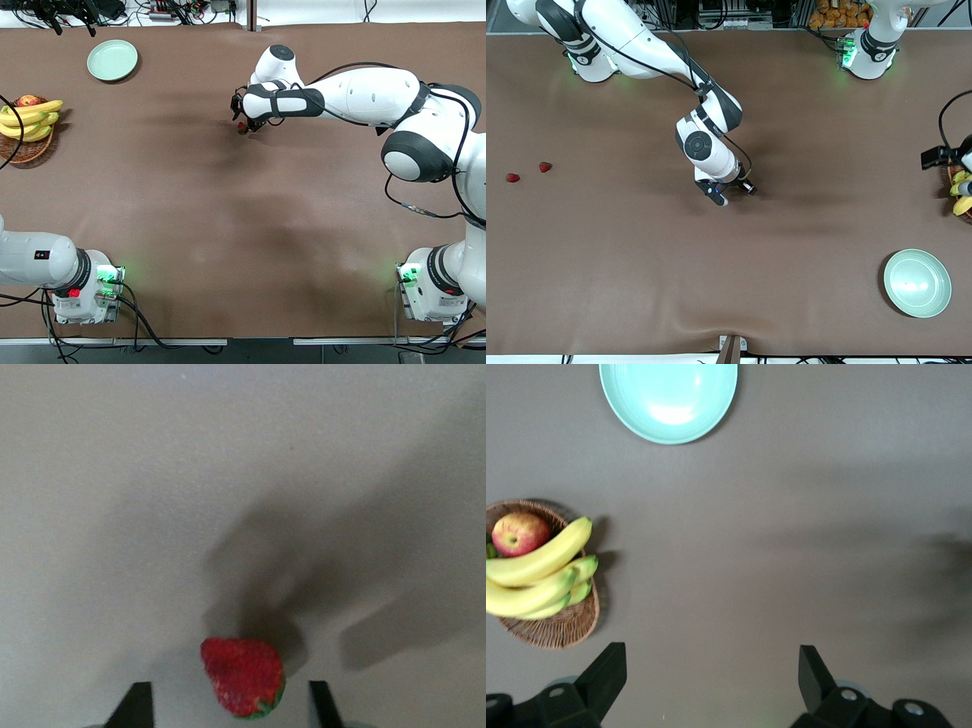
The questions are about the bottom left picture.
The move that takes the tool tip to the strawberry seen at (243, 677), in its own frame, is 6 millimeters right, 15 millimeters up and 14 millimeters back.
